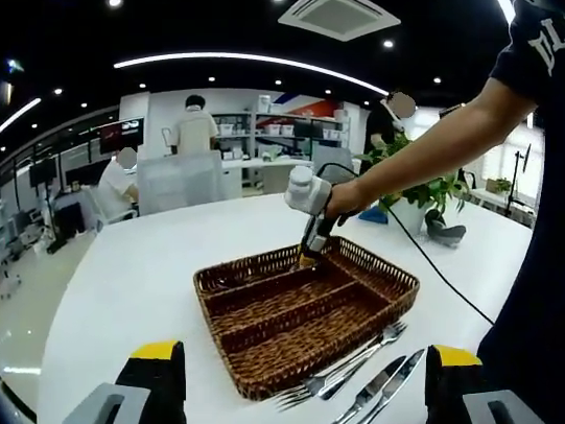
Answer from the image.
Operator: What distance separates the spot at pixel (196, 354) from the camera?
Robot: Around 252 mm
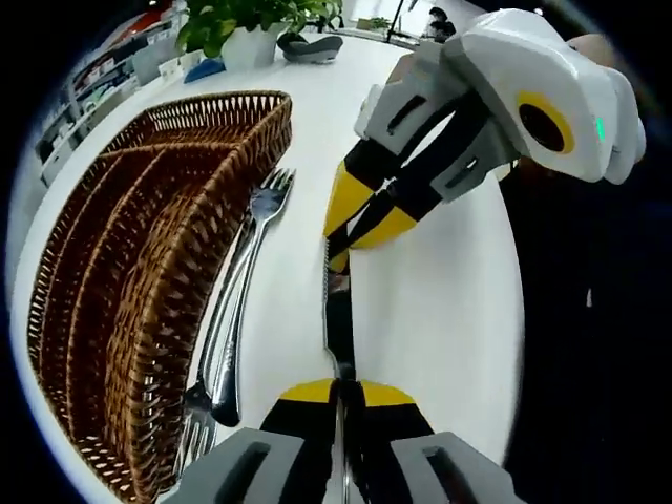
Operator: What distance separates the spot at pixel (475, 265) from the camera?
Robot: Around 171 mm
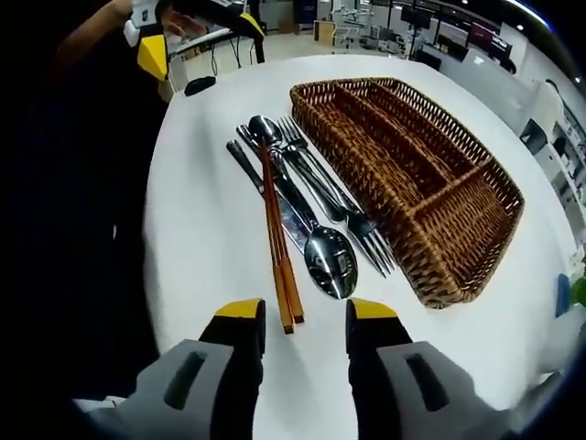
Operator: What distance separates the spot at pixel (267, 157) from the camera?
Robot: Around 239 mm
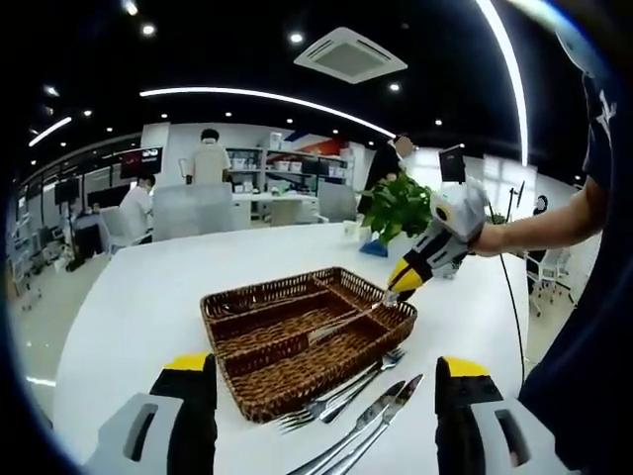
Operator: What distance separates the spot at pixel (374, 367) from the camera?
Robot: Around 294 mm
